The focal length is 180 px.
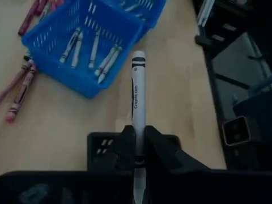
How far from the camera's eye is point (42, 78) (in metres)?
0.246

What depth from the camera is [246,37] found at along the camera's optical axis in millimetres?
2661

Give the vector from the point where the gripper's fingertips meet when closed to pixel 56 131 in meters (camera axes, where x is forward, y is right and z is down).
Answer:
(0.112, -0.101, 0.017)

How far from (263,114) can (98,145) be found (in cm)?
99.4

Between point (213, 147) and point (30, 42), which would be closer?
point (30, 42)

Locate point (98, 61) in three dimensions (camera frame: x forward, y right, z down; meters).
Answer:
(0.296, -0.062, -0.066)

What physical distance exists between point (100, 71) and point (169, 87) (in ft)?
0.434

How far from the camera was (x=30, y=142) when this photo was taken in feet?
0.668

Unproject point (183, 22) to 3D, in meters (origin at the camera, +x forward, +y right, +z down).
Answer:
(0.471, 0.118, -0.200)

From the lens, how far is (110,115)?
0.264 metres

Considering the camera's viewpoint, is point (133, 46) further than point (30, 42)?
Yes

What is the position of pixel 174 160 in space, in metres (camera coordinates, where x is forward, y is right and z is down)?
(0.066, 0.014, 0.021)

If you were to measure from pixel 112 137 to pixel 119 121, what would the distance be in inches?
2.75

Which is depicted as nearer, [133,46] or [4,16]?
[4,16]

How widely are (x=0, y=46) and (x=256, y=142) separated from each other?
39.9 centimetres

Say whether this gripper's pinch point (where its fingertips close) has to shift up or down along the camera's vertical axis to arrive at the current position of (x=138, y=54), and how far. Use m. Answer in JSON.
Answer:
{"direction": "up", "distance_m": 0.049}

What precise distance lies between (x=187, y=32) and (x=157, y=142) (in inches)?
17.03

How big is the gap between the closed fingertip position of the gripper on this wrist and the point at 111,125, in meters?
0.153

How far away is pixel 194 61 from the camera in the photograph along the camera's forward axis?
0.411m

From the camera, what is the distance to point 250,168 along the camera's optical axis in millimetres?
294

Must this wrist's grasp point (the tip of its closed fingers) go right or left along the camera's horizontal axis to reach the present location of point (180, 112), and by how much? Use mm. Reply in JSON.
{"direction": "right", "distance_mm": 73}

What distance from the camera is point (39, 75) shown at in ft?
0.807

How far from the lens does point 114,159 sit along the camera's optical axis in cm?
6.5

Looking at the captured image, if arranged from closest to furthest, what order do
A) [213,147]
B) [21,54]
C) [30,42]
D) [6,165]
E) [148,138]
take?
[148,138], [6,165], [30,42], [21,54], [213,147]

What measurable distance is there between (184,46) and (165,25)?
0.215ft

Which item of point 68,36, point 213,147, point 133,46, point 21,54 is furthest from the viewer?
point 133,46

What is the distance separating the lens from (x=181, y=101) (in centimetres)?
33.6
